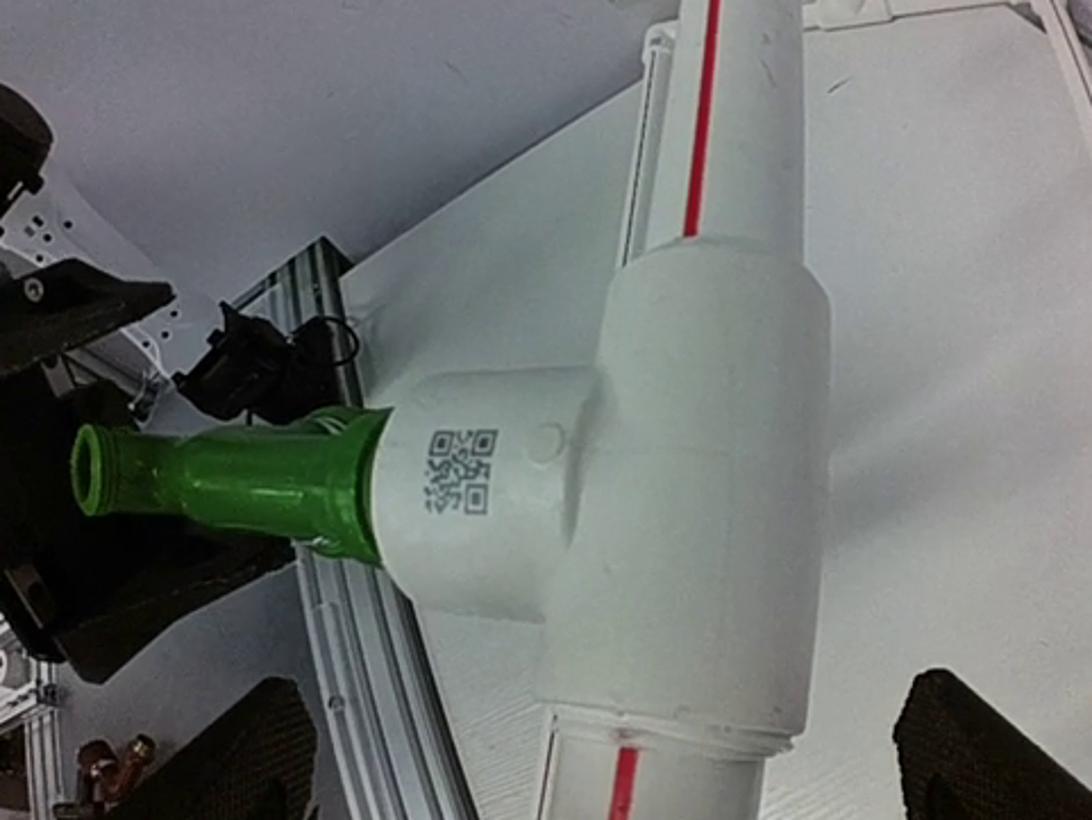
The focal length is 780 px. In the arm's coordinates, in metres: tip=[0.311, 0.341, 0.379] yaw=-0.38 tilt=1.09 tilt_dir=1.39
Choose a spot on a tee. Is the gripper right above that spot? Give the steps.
Tee: pixel (682, 484)
Going straight down, the gripper lands at: (624, 718)
Offset right in the picture: about 0.014 m
Offset up in the picture: about 0.025 m
Picture right, in the arm's axes = (cos(yaw), sin(yaw)) = (cos(-0.38), sin(-0.38)) = (0.929, -0.371)
Picture up, in the arm's axes = (-sin(yaw), cos(yaw)) = (0.371, 0.929)
Move = offset right * picture right + offset up * picture up = 0.014 * (0.929, -0.371) + 0.025 * (0.371, 0.929) = (0.022, 0.018) m
New position = tip + move = (0.311, 0.341) + (0.022, 0.018) = (0.333, 0.359) m
Length of the move = sqrt(0.022^2 + 0.018^2) = 0.028 m
Lined up (within 0.02 m)? 0.028 >= 0.02, so no
